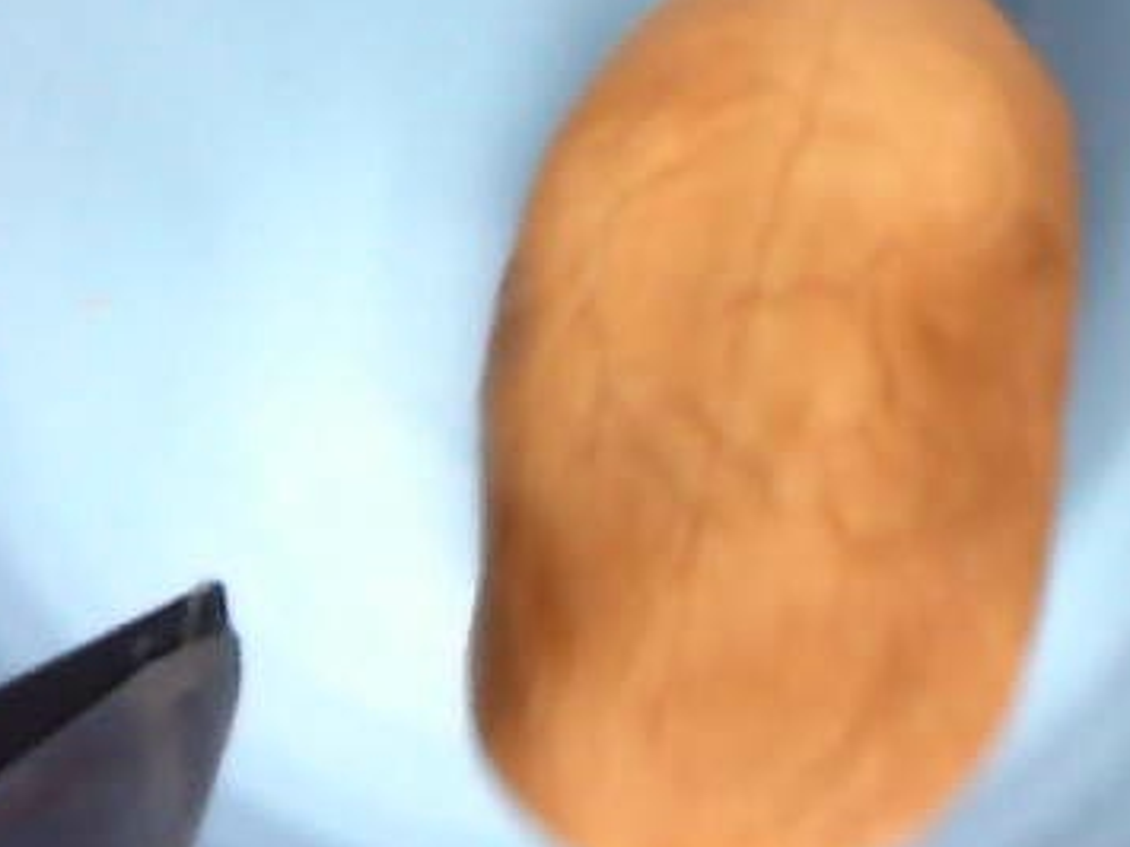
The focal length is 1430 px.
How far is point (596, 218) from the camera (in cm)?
11.5
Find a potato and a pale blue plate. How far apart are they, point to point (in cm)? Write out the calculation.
Potato: at (787, 415), depth ≈ 10.9 cm
Pale blue plate: at (87, 65), depth ≈ 16.2 cm
Difference across the image ≈ 8.6 cm
Depth difference = 16.2 - 10.9 = 5.3 cm
Straight-line distance = √(difference across the image² + depth difference²) = √(8.6² + 5.3²) = 10.1 cm
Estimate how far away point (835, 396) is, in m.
0.11
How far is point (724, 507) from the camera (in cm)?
11.1
